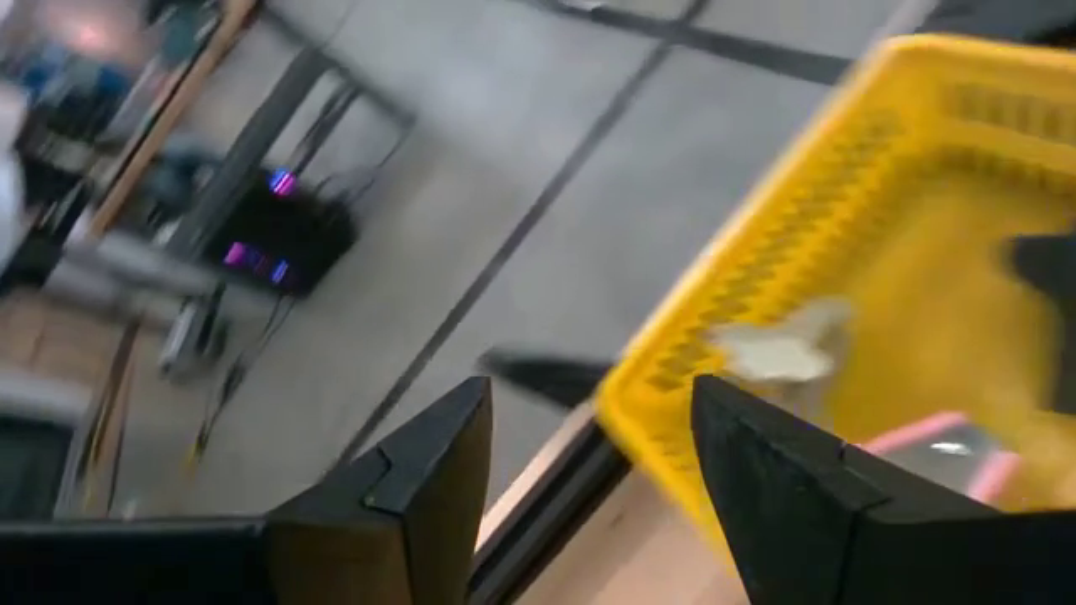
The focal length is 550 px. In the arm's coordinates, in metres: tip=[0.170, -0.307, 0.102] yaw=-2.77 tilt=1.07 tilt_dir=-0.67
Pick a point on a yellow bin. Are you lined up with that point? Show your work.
Yellow bin: pixel (875, 220)
Where the gripper would land if lowered vertically: (814, 480)
Offset right in the picture: about 0.043 m
Offset up in the picture: about 0.085 m
Picture right, in the arm's axes = (cos(yaw), sin(yaw)) = (cos(-2.77), sin(-2.77)) = (-0.932, -0.363)
Picture up, in the arm's axes = (-sin(yaw), cos(yaw)) = (0.363, -0.932)
Move = offset right * picture right + offset up * picture up = 0.043 * (-0.932, -0.363) + 0.085 * (0.363, -0.932) = (-0.009, -0.095) m
Goal = tip + move = (0.170, -0.307) + (-0.009, -0.095) = (0.161, -0.402) m
Distance to move = sqrt((-0.009)^2 + (-0.095)^2) = 0.095 m
Lined up (within 0.02 m)? 0.095 >= 0.02, so no
